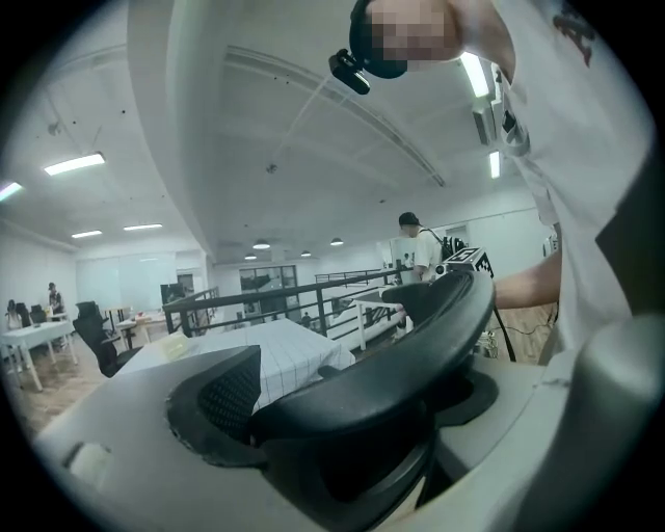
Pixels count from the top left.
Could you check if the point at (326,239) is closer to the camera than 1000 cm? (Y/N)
Y
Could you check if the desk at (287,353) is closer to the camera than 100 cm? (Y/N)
Y
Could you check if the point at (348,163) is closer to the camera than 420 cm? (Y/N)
Y
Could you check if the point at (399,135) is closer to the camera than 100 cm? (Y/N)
N
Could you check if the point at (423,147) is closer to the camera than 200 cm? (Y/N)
N
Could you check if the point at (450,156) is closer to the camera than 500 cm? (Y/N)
Y
